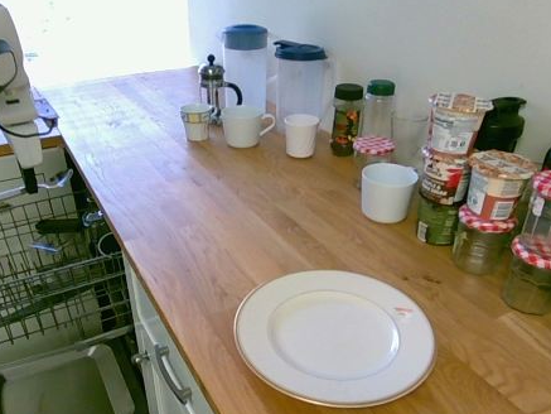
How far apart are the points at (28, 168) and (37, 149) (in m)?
0.108
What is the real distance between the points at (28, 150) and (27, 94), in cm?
10.2
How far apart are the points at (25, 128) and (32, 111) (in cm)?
3.0
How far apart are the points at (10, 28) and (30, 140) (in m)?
0.181
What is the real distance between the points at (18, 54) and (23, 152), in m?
0.162
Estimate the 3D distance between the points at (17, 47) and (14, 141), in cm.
15.7
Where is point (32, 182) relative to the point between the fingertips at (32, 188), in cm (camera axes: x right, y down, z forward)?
0.9, -1.0, -2.0
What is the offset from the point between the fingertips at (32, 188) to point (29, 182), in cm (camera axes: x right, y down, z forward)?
0.6, -1.0, -2.3
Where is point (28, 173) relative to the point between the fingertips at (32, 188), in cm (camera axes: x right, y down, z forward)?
1.0, -2.5, -3.8
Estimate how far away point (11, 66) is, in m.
0.790
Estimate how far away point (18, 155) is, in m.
0.849
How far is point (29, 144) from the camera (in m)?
0.851
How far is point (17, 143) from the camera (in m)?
0.839
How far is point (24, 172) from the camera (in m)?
0.952
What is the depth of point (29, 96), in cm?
86.0
